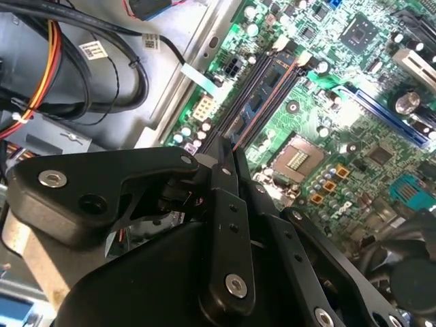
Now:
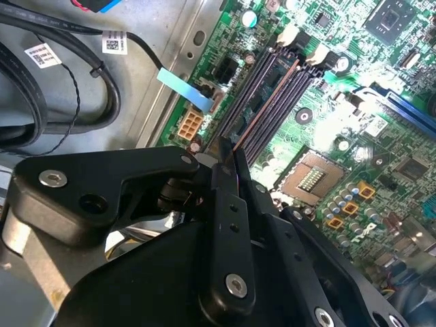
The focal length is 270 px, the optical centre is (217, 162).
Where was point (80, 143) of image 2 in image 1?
[114, 120]
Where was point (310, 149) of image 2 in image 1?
[297, 134]
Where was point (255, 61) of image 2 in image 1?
[256, 62]
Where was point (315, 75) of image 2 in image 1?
[300, 74]
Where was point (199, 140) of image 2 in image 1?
[209, 122]
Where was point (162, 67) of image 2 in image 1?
[185, 62]
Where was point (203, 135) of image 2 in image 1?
[212, 119]
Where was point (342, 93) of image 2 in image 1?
[322, 90]
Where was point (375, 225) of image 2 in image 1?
[350, 204]
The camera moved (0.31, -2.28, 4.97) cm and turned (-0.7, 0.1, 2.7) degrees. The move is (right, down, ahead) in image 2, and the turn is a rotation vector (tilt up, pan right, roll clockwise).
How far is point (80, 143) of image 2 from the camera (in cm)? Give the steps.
Match in image 1: (114, 120)
Lens distortion: small
With the camera's turn undone = (114, 120) rotated by (0.7, -0.1, -2.7) degrees = (111, 122)
Shift in x = 111 - 80 = 31 px
Pixels from centre = 111 - 217 = -106 px
Depth = (focal length · move right - pixels from centre · move ahead) / shift = (270 · 0.31 - (-106) · 4.97) / 31 = (83.7 - (-526.82)) / 31 = 610.52 / 31 = 19.7 cm
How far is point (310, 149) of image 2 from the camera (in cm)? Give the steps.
Match in image 1: (297, 134)
Lens distortion: small
With the camera's turn undone = (297, 134) rotated by (0.7, -0.1, -2.7) degrees = (295, 127)
Shift in y = 127 - 149 = -22 px
Pixels from centre = 127 - 162 = -35 px
Depth = (focal length · move down - pixels from centre · move ahead) / shift = (270 · (-2.28) - (-35) · 4.97) / (-22) = (-615.6 - (-173.95)) / (-22) = -441.65 / (-22) = 20.1 cm
